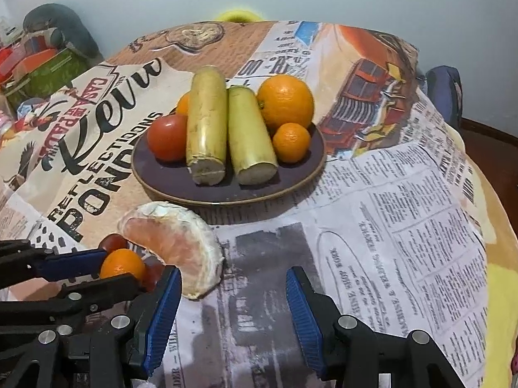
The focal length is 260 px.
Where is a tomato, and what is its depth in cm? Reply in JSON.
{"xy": [166, 134], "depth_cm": 22.7}
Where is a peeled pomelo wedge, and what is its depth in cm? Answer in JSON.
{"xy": [166, 228], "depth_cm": 19.1}
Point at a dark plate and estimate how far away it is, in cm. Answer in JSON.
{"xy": [171, 181], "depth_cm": 22.8}
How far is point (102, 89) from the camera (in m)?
0.407
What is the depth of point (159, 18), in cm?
106.1
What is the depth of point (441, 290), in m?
0.141
